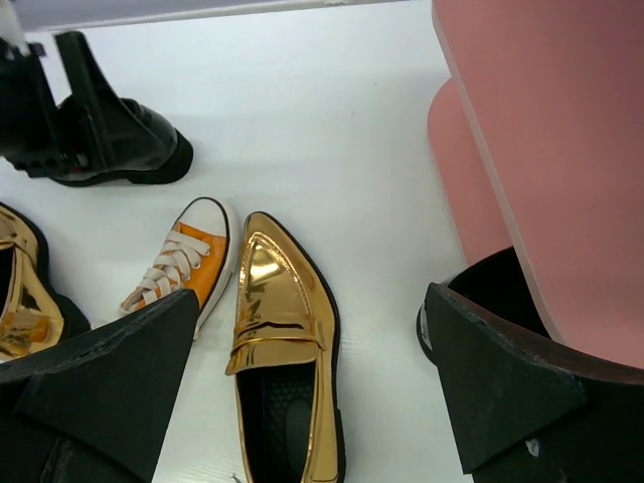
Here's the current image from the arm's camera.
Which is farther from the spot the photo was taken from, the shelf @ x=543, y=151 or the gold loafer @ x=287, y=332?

the gold loafer

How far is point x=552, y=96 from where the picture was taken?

25.4 centimeters

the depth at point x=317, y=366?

34.4 centimeters

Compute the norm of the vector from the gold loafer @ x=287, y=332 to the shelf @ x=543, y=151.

24.3 centimeters

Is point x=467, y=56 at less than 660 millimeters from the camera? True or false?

true

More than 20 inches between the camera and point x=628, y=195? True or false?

false

